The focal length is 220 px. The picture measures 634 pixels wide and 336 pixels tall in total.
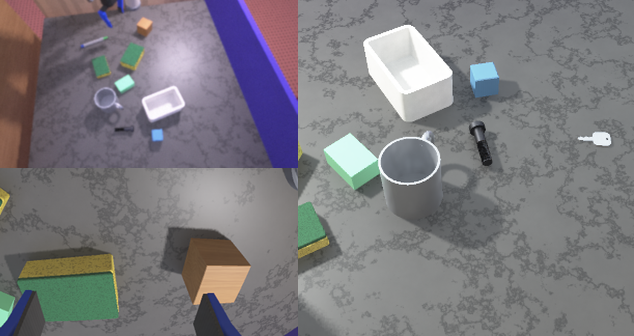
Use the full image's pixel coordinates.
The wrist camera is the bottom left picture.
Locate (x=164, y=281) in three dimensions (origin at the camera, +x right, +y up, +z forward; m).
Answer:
(0.022, -0.041, 0.300)

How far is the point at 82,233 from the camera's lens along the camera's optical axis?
24.3 centimetres

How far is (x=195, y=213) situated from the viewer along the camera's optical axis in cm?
24.9

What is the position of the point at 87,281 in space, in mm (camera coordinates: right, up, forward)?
(-65, -33, 230)

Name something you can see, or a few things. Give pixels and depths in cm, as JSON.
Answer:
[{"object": "block", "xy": [214, 270], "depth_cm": 22.4}, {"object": "sponge", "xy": [73, 287], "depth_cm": 23.1}]

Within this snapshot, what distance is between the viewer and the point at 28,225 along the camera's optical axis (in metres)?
0.226

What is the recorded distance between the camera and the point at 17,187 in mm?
199

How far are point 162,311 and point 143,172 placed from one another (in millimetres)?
211

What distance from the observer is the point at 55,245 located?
245mm

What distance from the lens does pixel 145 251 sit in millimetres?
268

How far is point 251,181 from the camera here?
23.5 centimetres

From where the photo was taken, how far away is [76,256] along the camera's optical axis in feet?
0.847
